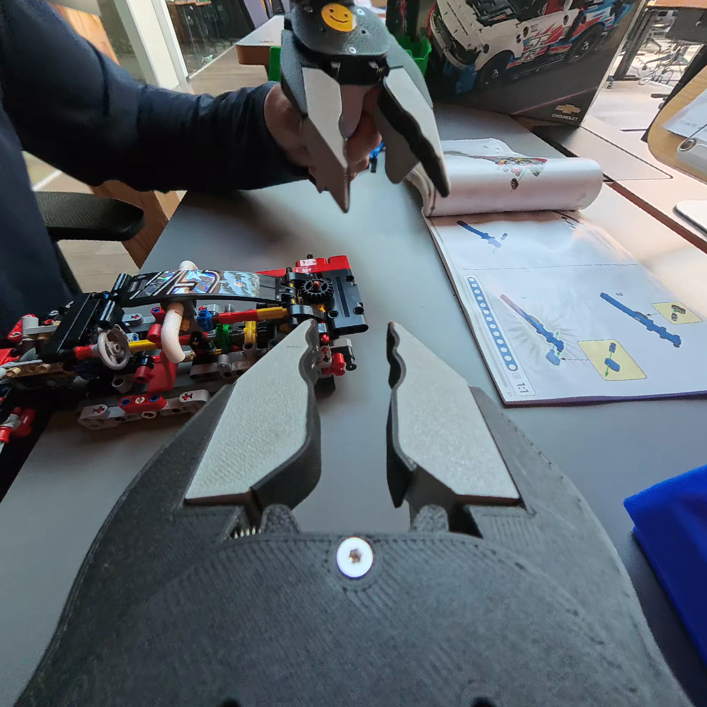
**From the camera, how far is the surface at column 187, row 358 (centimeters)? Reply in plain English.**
The camera is separated from the surface at column 187, row 358 by 20.8cm.

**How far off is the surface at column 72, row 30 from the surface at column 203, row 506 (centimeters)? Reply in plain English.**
Between the surface at column 203, row 506 and the surface at column 72, row 30, the distance is 45.0cm.

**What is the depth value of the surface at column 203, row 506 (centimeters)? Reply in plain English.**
The surface at column 203, row 506 is at a depth of 6.2cm.

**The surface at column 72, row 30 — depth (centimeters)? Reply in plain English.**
In this image, the depth of the surface at column 72, row 30 is roughly 27.2cm.

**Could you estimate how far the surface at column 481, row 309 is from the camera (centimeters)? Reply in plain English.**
The surface at column 481, row 309 has a depth from the camera of 25.1cm.

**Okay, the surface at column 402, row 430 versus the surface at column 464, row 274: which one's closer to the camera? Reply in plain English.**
From the camera's viewpoint, the closer of the surface at column 402, row 430 and the surface at column 464, row 274 is the surface at column 402, row 430.

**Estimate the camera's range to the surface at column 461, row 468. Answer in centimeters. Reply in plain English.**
Judging by eye, the surface at column 461, row 468 is 6.9cm from the camera.

